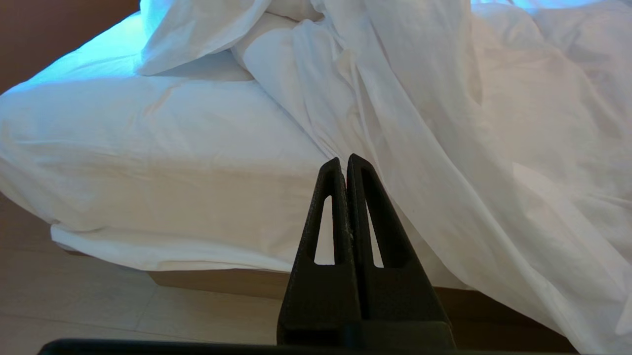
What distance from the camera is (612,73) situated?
1.364 ft

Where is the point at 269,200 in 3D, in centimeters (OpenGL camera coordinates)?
(-6.3, -2.9, -45.3)

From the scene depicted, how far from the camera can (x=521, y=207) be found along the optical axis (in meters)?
0.247

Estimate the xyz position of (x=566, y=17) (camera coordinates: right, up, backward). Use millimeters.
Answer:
(451, 290, -571)

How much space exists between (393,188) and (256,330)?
757mm

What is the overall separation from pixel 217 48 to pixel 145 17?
133 millimetres

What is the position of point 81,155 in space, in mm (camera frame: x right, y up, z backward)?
(-335, 35, -465)

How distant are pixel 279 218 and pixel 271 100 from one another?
0.168m

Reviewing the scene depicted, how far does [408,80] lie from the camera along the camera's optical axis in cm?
27.5

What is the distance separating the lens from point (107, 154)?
453 mm

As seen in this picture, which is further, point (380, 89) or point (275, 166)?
point (275, 166)

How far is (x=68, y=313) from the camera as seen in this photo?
97.7cm

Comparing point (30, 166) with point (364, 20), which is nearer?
point (364, 20)

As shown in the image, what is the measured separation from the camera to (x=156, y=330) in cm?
92.5

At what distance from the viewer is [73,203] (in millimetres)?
513

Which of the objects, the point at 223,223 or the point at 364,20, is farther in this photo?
the point at 223,223

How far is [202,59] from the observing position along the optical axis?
558 mm

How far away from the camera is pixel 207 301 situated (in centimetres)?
97.1

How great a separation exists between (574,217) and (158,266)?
56.8cm

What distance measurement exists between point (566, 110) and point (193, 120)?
1.566ft

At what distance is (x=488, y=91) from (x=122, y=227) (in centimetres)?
58.3
